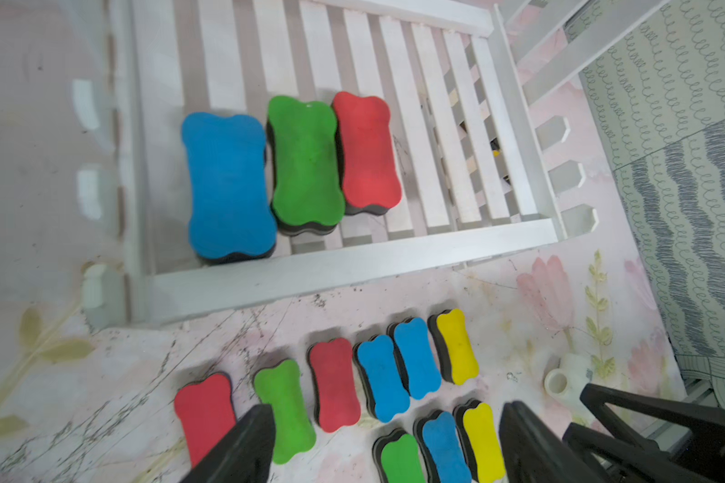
[request] Move the jaws to point at the blue eraser at (233, 228): how far each way?
[reply] Approximately 2.9 in to the left and 1.2 in up.
[request] Left/right offset of the red eraser at (203, 400) with respect to the end effector?
[reply] That's 5.5 in to the left.
[request] how far do I still have to push forward to be even with the green eraser at (276, 382)
[reply] Roughly 4.7 in.
[request] Whether the green eraser at (276, 382) is to the gripper's right. Answer yes or no.
[reply] no
